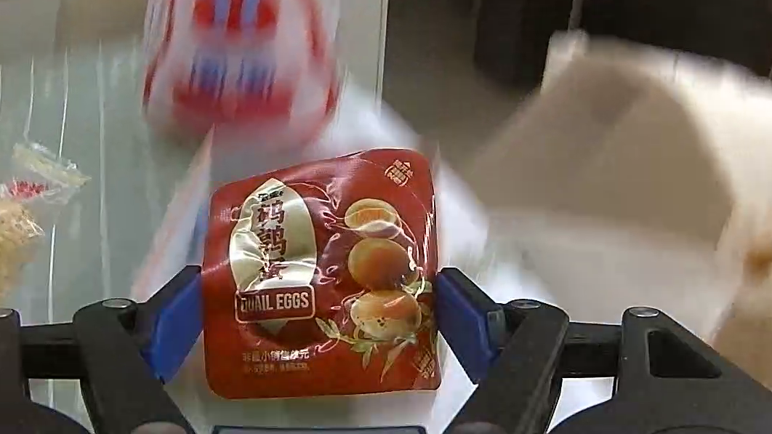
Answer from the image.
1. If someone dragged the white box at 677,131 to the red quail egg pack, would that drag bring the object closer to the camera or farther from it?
Closer.
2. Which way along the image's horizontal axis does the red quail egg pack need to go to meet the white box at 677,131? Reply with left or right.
Right.
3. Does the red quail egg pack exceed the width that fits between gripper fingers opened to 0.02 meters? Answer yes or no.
Yes.
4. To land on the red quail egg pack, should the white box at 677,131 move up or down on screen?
Down.
